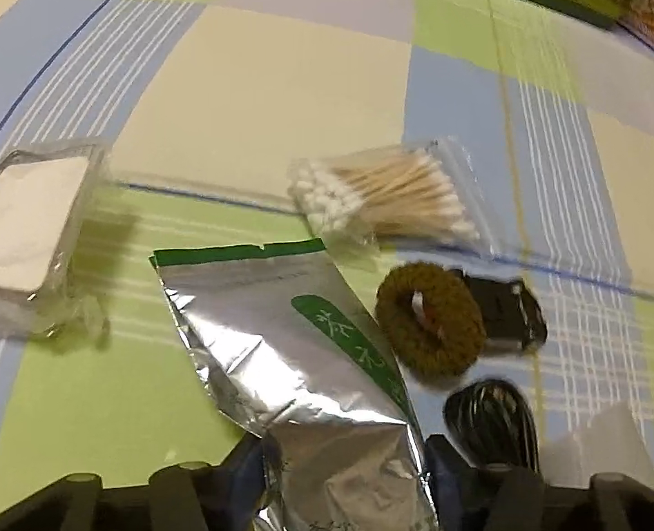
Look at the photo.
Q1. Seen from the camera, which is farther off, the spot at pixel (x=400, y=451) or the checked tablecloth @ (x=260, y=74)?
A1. The checked tablecloth @ (x=260, y=74) is deeper.

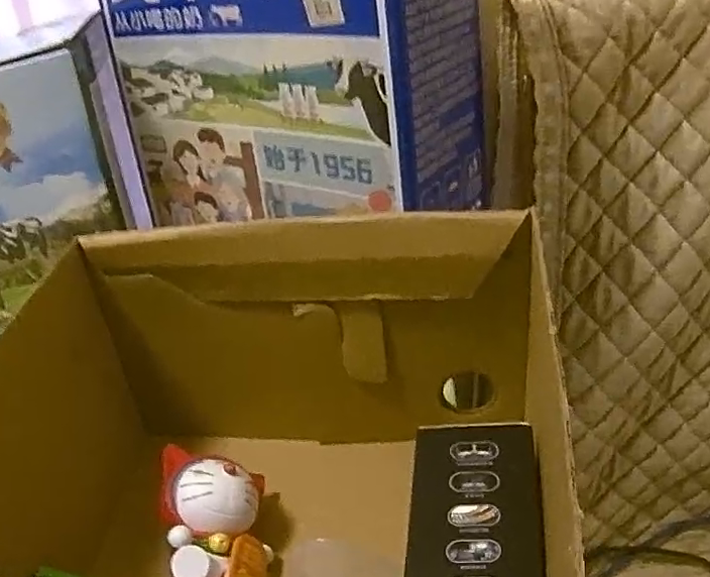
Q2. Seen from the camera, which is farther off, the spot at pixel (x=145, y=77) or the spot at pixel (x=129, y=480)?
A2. The spot at pixel (x=145, y=77) is deeper.

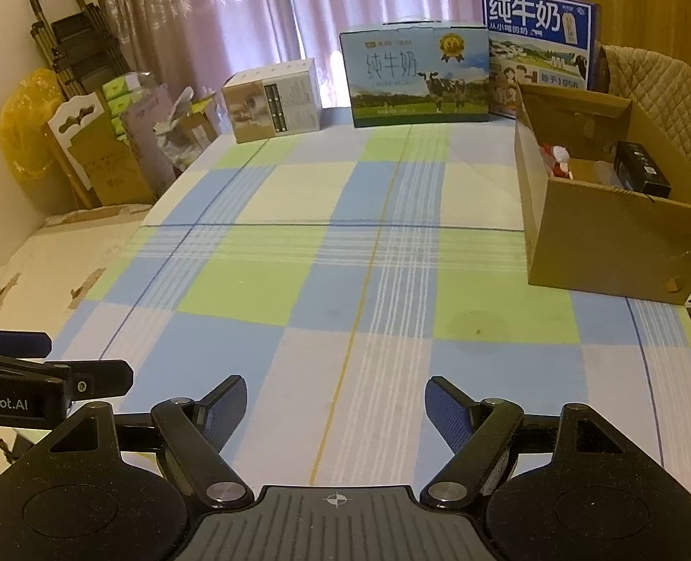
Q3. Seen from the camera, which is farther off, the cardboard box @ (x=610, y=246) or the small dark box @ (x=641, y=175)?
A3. The small dark box is deeper.

